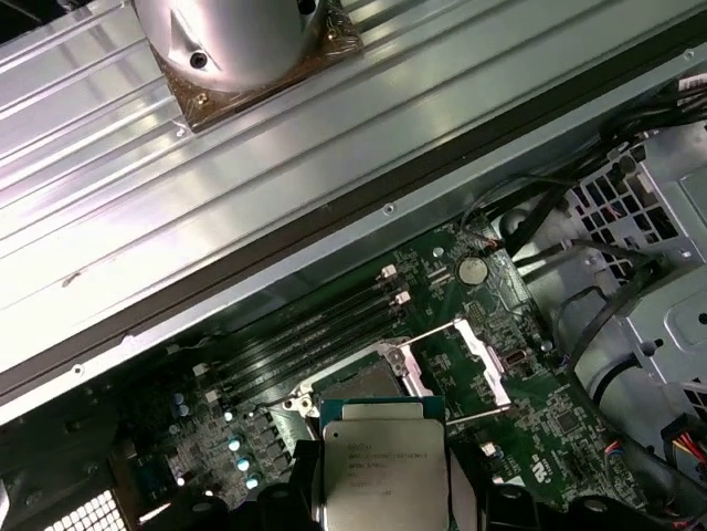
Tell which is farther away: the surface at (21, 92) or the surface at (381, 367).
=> the surface at (21, 92)
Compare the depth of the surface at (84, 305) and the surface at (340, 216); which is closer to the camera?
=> the surface at (340, 216)
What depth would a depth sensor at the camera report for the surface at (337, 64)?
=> around 36.5 cm
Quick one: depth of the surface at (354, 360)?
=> around 31.1 cm
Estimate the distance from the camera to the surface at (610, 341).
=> around 32.0 cm
